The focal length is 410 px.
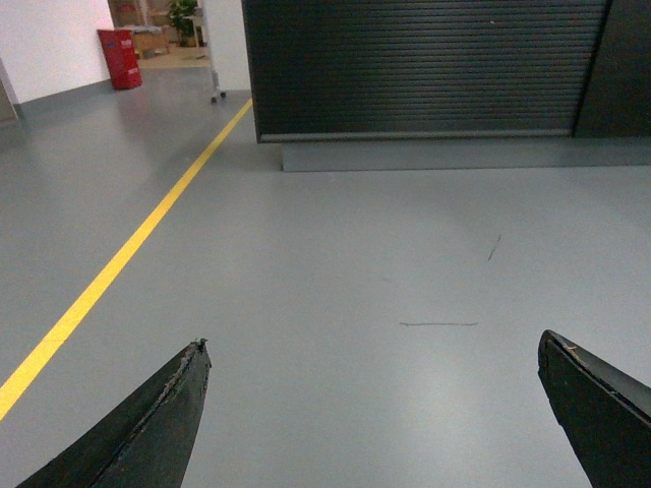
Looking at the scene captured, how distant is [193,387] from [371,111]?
5.478 ft

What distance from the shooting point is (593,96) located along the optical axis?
162.0 cm

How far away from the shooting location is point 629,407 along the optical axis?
7.2cm

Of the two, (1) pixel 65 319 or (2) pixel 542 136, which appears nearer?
(1) pixel 65 319

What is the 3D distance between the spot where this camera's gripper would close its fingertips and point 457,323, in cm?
91.6

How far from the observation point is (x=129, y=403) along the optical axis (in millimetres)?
78

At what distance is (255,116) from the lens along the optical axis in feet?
5.377

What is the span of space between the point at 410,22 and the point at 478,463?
1.442 m

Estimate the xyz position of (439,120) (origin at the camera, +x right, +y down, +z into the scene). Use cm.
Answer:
(42.8, -53.9, 165.8)

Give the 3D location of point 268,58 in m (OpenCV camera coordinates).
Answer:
(-0.250, -0.738, 1.545)

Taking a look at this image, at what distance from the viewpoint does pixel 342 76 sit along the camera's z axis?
157.4cm

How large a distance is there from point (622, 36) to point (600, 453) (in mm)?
1953

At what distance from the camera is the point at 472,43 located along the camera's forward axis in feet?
5.001

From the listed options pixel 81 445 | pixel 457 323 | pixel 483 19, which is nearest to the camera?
pixel 81 445

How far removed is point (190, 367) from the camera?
89mm

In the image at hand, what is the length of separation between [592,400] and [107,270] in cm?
130.5

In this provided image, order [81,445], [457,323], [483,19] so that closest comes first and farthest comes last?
[81,445], [457,323], [483,19]

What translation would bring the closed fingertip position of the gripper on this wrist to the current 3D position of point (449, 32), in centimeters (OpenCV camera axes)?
(41.4, -84.0, 140.3)

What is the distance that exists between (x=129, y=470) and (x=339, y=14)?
65.65 inches

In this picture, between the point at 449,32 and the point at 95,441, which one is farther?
the point at 449,32

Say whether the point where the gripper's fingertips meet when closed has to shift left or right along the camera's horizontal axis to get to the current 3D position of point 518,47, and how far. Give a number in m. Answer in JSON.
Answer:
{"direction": "right", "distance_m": 0.684}

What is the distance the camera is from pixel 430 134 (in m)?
1.685

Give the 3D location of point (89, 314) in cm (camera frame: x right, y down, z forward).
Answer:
(-60.7, 15.3, 101.2)

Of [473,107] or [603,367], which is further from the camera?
[473,107]

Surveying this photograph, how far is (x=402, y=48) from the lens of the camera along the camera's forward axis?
152.7 cm

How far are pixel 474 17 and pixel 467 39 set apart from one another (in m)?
0.071

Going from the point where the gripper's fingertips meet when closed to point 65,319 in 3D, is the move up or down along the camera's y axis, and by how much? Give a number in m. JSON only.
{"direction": "down", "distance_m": 0.140}
